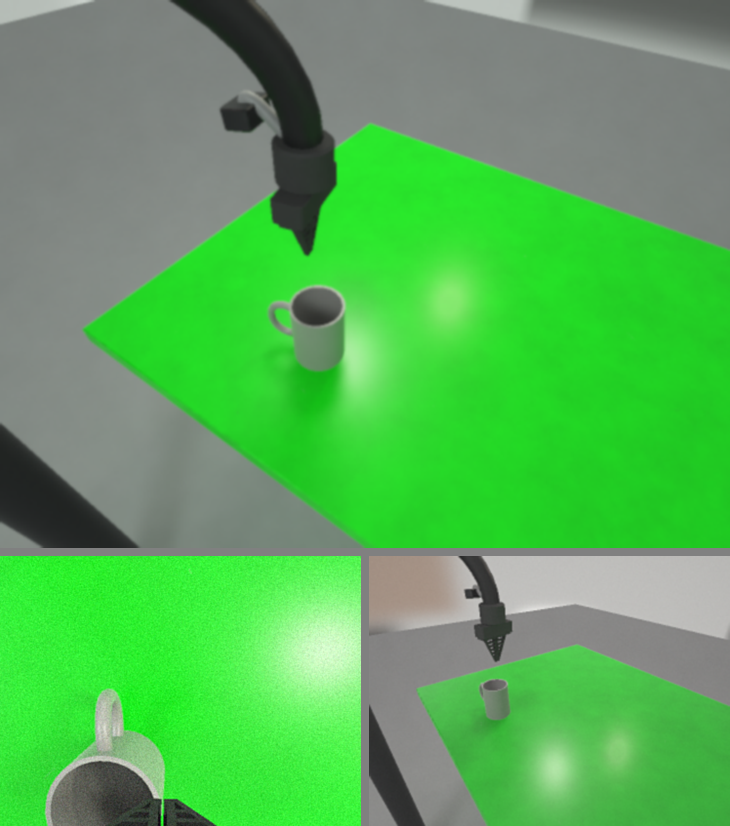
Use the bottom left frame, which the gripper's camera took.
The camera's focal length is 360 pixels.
I'd like the distance from the camera to the mug at [103, 780]. In millimeters, please. Just the number.

296

Is point [252, 754] less than 700 mm away from where the picture was taken?

yes

How far is point [332, 688] from where the picture was taken in millimeters? Just the number.

300

Tell me the distance between the camera and point [203, 685]. In millimeters, please. Just the number.

298

How far from the camera would you say point [337, 727] is in millimeters? Just the number.

302

What depth does the camera see point [234, 631] at in millimeters? Just the number.

296

Calculate the distance from the mug at [103, 780] to point [234, 631]. In millimeters, please. Just the number.

161

